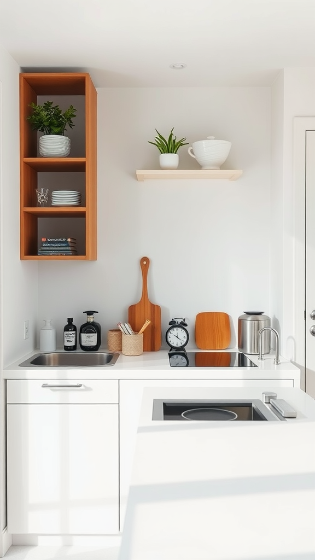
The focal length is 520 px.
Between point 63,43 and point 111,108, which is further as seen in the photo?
point 111,108

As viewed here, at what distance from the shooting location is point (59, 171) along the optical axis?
327 cm

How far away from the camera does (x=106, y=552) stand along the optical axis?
2723mm

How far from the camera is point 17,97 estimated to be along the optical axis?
2922 mm

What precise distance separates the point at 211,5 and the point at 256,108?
3.80ft

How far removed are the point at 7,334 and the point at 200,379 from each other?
3.41 feet

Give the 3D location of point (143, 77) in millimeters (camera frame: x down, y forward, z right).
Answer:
(-1204, 3092, -83)

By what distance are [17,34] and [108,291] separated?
1543 millimetres

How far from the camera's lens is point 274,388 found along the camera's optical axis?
2246mm

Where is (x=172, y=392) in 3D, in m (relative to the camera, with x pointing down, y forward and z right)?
(0.46, 2.12, 0.06)

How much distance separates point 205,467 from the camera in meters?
1.34

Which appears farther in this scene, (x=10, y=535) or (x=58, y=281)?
(x=58, y=281)

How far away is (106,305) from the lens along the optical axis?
3.33 m

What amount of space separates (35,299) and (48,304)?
0.29ft

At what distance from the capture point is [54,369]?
106 inches

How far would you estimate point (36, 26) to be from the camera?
7.97ft

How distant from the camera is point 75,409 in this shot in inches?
107

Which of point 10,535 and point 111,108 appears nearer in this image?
point 10,535

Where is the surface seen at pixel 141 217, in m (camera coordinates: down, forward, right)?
(-0.40, 3.31, -0.10)

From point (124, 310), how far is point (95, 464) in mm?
982

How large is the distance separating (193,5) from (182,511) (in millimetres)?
1985
